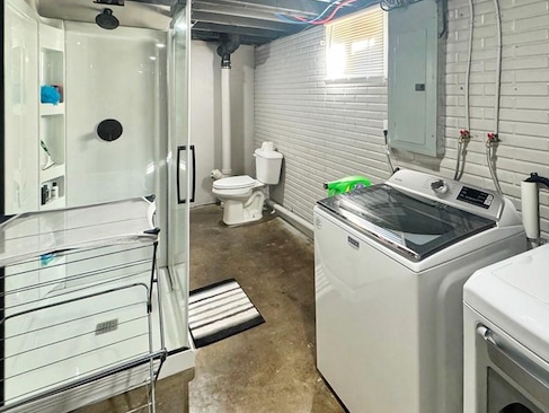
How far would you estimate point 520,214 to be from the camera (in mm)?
1673

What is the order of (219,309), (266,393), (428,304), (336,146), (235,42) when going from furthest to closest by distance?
(235,42), (336,146), (219,309), (266,393), (428,304)

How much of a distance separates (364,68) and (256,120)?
2.41 metres

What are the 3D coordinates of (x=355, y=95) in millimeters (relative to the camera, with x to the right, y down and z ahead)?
(664, -901, 3007)

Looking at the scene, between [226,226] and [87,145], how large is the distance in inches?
74.5

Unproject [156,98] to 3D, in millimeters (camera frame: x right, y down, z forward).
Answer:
(-882, -809, 2906)

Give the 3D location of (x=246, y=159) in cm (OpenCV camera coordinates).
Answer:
(-38, -64, 522)

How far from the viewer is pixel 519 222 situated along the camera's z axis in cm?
148

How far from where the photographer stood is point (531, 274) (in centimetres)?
105

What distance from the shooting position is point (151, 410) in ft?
4.95

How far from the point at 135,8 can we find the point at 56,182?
1321 millimetres

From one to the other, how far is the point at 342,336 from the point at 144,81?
2.29 metres

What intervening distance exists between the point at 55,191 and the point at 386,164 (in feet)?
7.53

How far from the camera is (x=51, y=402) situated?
1.79m

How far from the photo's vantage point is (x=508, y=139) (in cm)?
177

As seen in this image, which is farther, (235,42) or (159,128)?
(235,42)

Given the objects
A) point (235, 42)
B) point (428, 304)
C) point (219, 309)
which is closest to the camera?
point (428, 304)

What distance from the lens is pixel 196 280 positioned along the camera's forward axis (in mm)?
3173

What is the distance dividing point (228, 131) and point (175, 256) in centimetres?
238

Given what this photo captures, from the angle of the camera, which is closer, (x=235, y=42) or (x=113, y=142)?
(x=113, y=142)

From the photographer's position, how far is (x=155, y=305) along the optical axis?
105 inches

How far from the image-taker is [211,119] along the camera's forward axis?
497 centimetres

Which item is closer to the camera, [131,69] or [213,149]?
[131,69]
